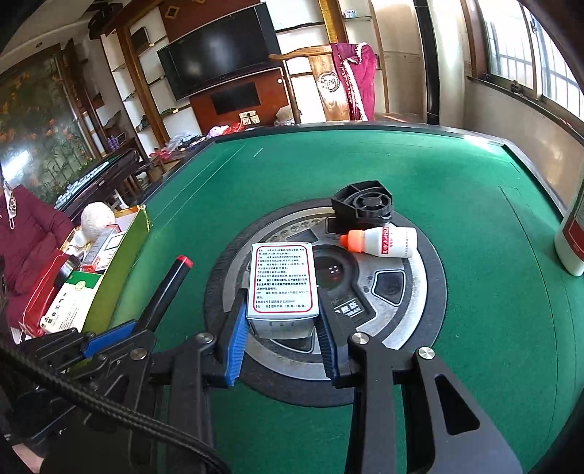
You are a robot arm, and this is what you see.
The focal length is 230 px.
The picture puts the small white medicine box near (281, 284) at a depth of 11.0 centimeters.
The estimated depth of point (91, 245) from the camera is 28.7 centimeters.
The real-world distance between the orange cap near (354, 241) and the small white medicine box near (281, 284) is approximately 10.8 centimeters.
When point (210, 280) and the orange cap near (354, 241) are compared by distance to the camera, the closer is the orange cap near (354, 241).
